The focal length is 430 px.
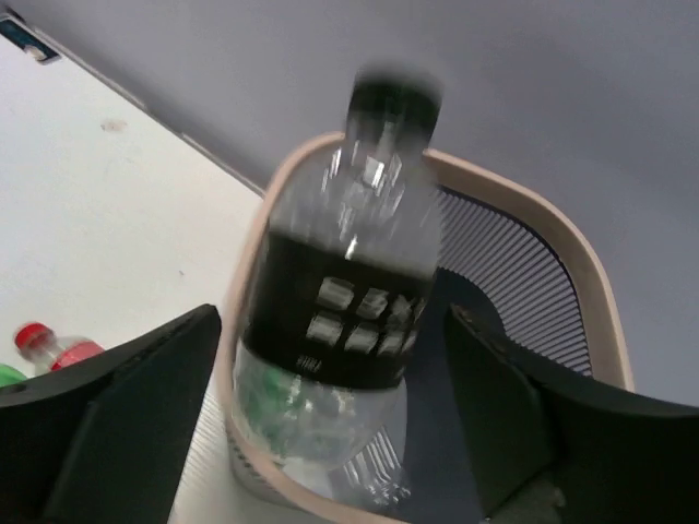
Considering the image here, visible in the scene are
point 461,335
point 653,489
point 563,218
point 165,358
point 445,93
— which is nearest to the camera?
point 653,489

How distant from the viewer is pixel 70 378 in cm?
8.4

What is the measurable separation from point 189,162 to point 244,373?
49.3cm

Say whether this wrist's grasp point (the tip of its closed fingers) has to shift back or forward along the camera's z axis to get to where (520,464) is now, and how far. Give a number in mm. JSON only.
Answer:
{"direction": "back", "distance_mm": 62}

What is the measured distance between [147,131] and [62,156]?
4.68 inches

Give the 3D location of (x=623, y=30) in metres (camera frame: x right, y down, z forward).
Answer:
(0.204, -0.179, 0.316)

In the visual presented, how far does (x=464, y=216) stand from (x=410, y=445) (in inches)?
11.19

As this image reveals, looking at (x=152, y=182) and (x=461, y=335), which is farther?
(x=152, y=182)

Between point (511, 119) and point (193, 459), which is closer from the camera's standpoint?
point (511, 119)

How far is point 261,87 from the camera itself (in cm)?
53.3

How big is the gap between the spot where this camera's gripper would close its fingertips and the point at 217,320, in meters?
0.041

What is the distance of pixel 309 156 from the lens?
0.279 meters

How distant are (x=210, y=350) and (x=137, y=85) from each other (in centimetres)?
66.2

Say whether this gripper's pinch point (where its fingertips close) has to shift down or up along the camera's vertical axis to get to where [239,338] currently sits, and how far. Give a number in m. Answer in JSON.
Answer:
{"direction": "down", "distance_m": 0.020}

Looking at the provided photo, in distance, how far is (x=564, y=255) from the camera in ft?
1.080

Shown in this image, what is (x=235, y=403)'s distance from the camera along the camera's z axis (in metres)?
0.194

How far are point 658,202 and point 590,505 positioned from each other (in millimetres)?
410

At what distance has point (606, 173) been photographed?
389 millimetres

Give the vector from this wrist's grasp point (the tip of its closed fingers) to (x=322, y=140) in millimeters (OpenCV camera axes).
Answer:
(-12, -102, 135)

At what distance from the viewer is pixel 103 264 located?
0.512 m

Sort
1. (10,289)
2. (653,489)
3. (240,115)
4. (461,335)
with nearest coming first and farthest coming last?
1. (653,489)
2. (461,335)
3. (10,289)
4. (240,115)

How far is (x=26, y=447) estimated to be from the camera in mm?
62

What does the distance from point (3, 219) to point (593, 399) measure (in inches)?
24.80

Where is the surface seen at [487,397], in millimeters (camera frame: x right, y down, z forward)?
(35, 33, 108)

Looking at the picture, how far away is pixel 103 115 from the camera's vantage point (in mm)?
621

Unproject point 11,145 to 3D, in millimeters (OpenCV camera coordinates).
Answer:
(-443, -161, 554)

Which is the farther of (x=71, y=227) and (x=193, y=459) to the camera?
(x=71, y=227)
